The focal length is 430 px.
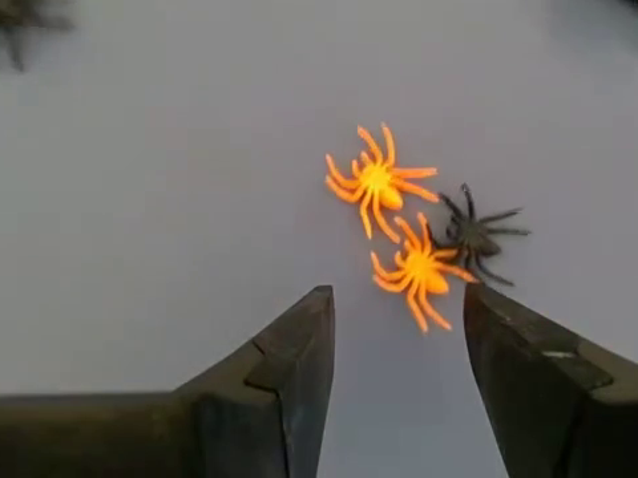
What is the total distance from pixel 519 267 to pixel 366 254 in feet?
0.169

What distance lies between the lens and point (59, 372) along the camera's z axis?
0.411 feet

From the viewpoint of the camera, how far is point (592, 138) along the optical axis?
14.6 centimetres

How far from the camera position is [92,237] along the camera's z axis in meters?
0.131

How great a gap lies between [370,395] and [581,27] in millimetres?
153

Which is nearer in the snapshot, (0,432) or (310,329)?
(0,432)

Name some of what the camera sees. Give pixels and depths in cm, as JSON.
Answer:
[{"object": "black spider", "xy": [483, 238], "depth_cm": 13.7}]

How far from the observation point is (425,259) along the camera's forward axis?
0.135 m

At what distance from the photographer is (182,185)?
0.135 metres

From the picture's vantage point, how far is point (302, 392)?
2.82 inches

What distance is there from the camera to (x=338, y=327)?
5.19 inches

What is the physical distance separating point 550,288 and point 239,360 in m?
0.113

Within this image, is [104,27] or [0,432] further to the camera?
[104,27]

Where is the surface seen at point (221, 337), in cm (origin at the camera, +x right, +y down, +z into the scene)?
(-2.8, 2.9, 12.9)

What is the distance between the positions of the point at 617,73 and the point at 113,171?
178 millimetres

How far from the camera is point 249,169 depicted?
0.137 metres

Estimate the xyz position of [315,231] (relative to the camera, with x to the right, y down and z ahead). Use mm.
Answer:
(-1, -2, 135)
